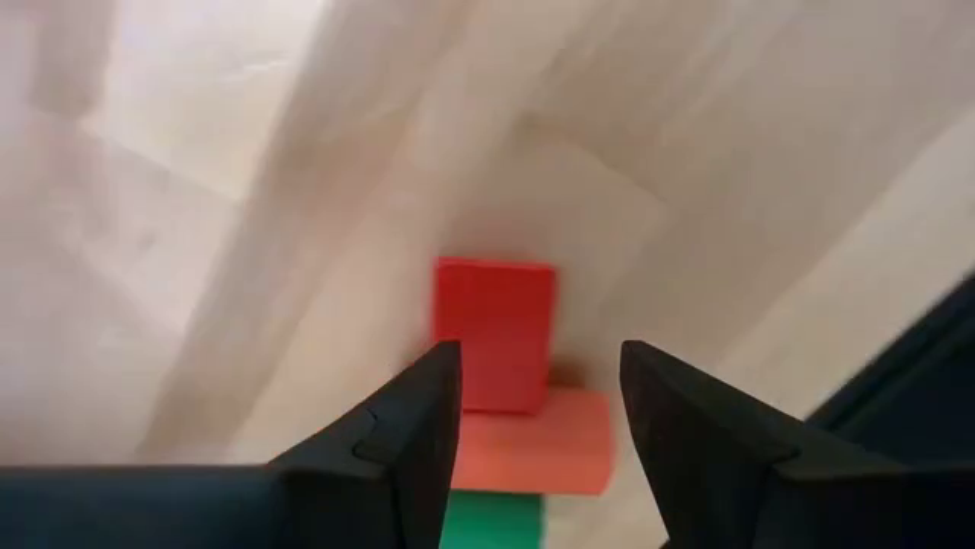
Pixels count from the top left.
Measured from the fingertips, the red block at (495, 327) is 1.6 cm away.
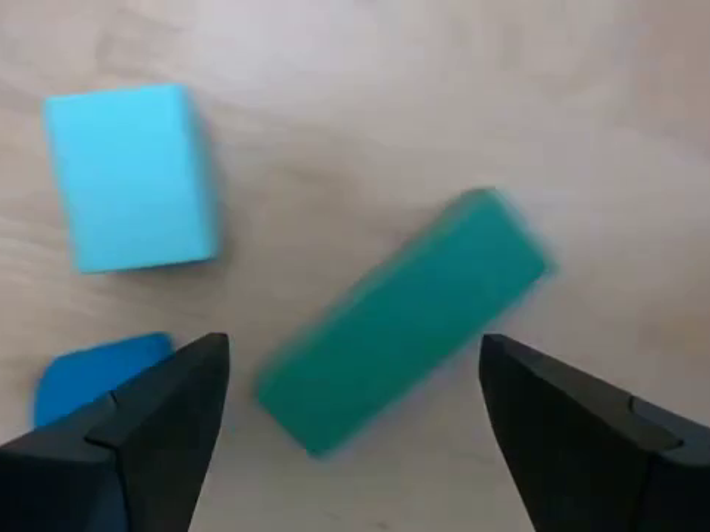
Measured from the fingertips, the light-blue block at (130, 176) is 6.3 cm away.
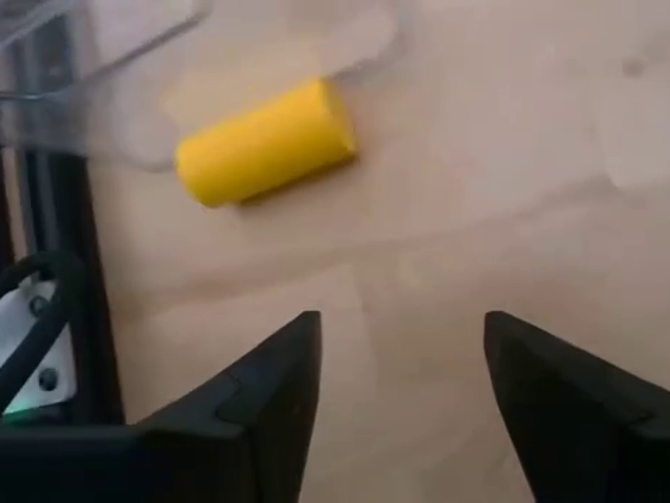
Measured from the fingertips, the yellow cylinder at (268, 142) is 8.5 cm away.
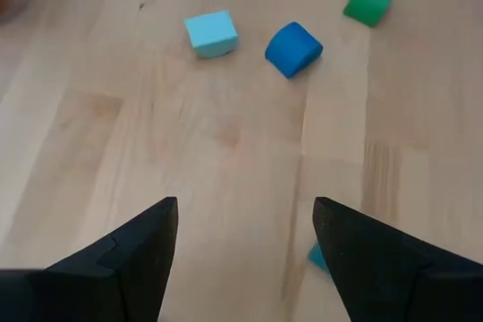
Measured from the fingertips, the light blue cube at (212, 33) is 16.7 cm away.
